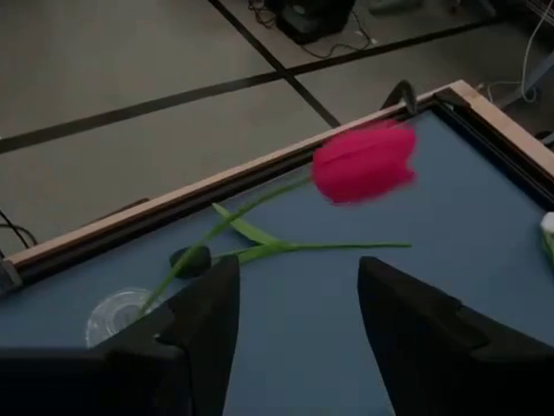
Assess if the spot at pixel x=106, y=94 is at a larger distance from the camera than the spot at pixel x=111, y=27. (Y/N) N
how far away is the spot at pixel x=254, y=27 from the camera in this shot
In centimeters, please. Leave out the unit. 244
The spot at pixel x=254, y=27 from the spot at pixel x=432, y=359, distance (centimeters)? Leave out the unit. 266
